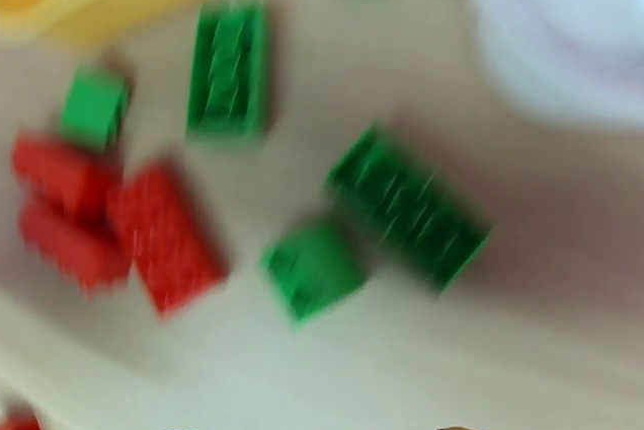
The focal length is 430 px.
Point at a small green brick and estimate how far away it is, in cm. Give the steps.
Position in the image: (314, 268)
Edges: (292, 233), (334, 303)
Size in pixels = √((334 - 292)² + (303 - 233)²) = 82 px
Actual size ≈ 3.0 cm
Distance from the camera = focal length × actual size / size in pixels = 430 × 3.0 / 82 = 15.7 cm
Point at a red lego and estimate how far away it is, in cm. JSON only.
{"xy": [153, 221], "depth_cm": 17.7}
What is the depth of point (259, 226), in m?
0.19
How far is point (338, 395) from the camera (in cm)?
18.4
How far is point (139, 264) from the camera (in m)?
0.18
